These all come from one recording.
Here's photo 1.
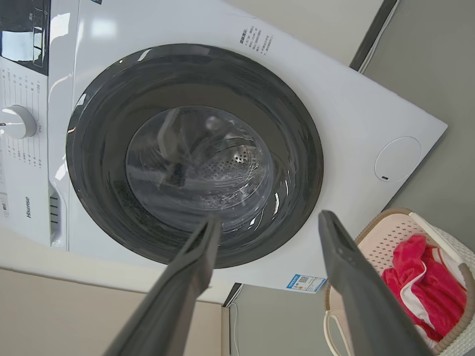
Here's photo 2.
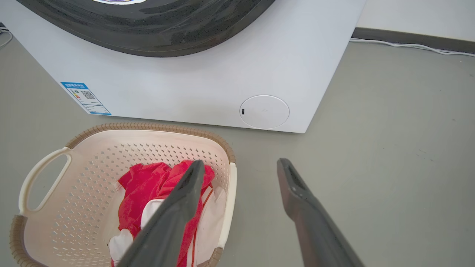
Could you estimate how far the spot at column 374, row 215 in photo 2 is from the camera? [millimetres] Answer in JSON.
{"result_mm": 386}
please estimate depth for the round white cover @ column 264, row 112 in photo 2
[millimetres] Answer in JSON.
{"result_mm": 396}
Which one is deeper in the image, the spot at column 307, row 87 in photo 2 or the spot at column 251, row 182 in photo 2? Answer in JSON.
{"result": "spot at column 251, row 182 in photo 2"}
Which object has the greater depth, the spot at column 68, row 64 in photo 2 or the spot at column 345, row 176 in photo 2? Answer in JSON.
{"result": "spot at column 345, row 176 in photo 2"}
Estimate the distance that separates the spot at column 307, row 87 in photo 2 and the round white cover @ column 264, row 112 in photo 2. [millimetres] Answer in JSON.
{"result_mm": 103}
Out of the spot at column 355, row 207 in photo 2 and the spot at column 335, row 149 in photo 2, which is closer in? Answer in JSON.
{"result": "spot at column 355, row 207 in photo 2"}
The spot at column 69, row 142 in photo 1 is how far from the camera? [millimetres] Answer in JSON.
{"result_mm": 453}
